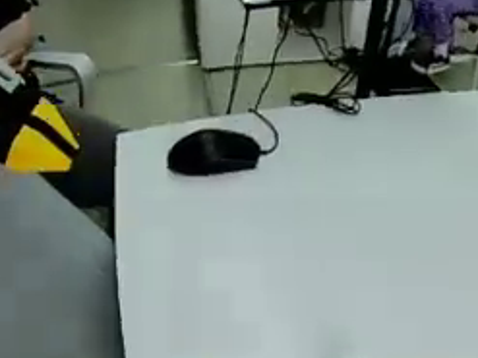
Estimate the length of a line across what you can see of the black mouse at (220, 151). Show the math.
Actual size ≈ 11.1 cm
Edge pixels: (169, 151), (260, 151)
Apparent size = 260 - 169 = 91 px
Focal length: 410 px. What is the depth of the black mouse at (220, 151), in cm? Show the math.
Depth = focal length × actual size / apparent size = 410 × 11.1 / 91 = 50.0 cm
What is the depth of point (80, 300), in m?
0.335
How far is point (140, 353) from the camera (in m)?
0.327
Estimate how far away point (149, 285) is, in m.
0.377
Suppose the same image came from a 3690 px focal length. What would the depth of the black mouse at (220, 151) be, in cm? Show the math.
Depth = focal length × actual size / apparent size = 3690 × 11.1 / 91 = 450.1 cm
